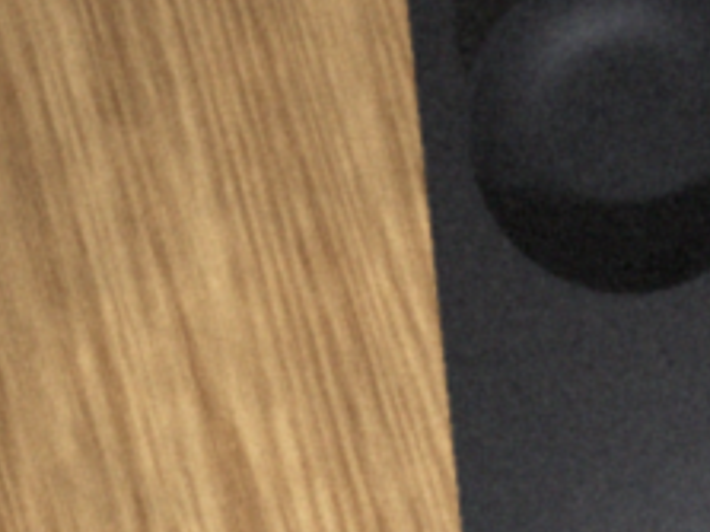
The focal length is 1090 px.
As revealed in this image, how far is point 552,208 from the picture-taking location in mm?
295

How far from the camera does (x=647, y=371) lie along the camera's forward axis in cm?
29.6

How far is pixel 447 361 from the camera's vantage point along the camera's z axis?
32.0cm

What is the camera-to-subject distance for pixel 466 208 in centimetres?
31.1

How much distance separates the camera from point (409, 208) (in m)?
0.319

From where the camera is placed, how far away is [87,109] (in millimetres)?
356
